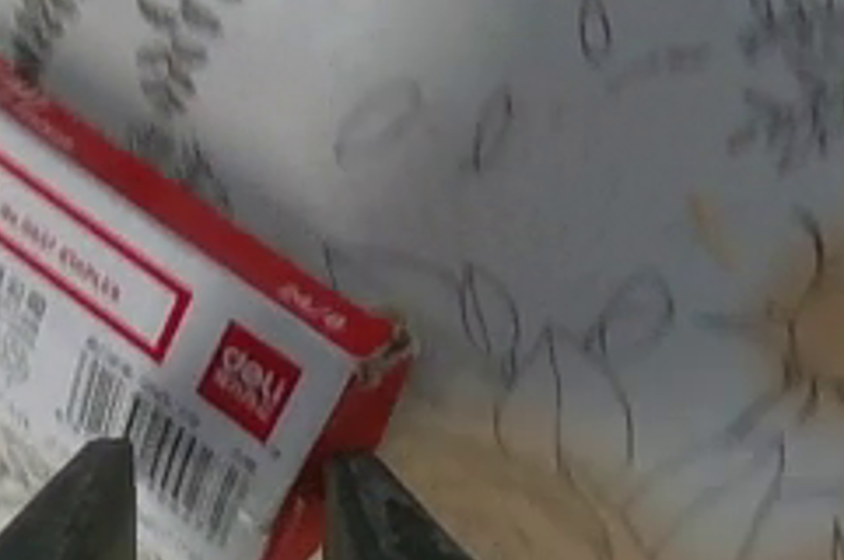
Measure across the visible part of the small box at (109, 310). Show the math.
Physical size ≈ 3.4 cm
Opposite edges: (29, 432), (188, 193)
Apparent size = √((188 − 29)² + (432 − 193)²) = 287 px
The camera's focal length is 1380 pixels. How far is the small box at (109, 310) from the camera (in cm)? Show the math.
Distance = focal length × physical size ÷ apparent size = 1380 × 3.4 ÷ 287 = 16.3 cm
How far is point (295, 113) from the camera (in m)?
0.16
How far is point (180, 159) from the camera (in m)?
0.17
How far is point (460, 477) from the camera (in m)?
0.16
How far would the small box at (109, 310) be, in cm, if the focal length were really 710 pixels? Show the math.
Distance = focal length × physical size ÷ apparent size = 710 × 3.4 ÷ 287 = 8.4 cm
